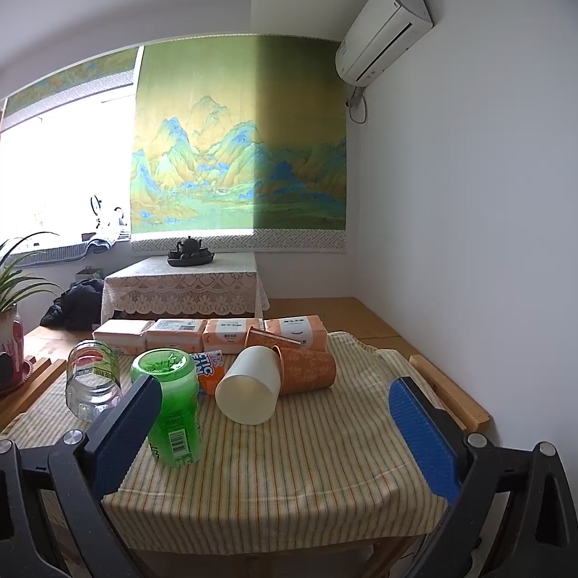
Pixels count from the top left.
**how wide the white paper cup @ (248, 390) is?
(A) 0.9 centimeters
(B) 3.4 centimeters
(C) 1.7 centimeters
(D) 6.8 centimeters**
D

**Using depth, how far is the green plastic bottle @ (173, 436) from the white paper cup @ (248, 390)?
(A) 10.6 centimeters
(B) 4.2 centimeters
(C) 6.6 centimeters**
A

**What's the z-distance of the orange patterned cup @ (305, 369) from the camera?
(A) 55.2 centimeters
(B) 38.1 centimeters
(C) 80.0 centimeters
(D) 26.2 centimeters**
B

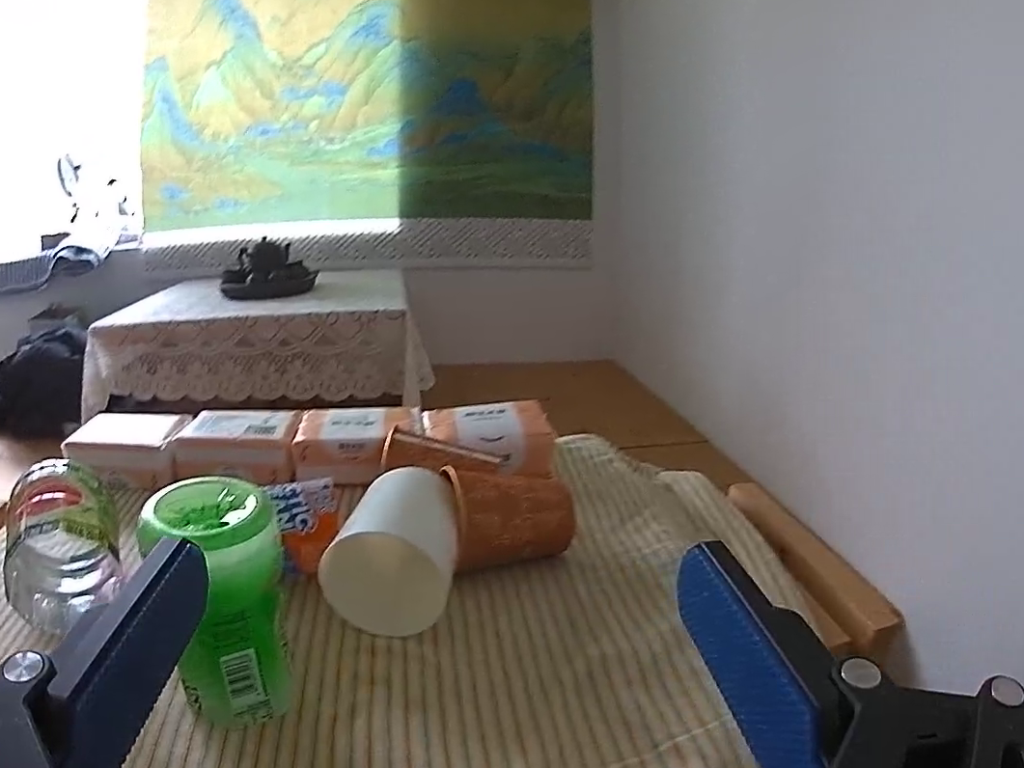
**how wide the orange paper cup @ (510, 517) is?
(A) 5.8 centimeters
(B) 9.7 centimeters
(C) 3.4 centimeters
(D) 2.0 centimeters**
A

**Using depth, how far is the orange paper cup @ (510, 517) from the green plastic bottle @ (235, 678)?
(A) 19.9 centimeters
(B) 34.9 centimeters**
A

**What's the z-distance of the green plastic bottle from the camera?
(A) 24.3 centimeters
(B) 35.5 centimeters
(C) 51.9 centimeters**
A

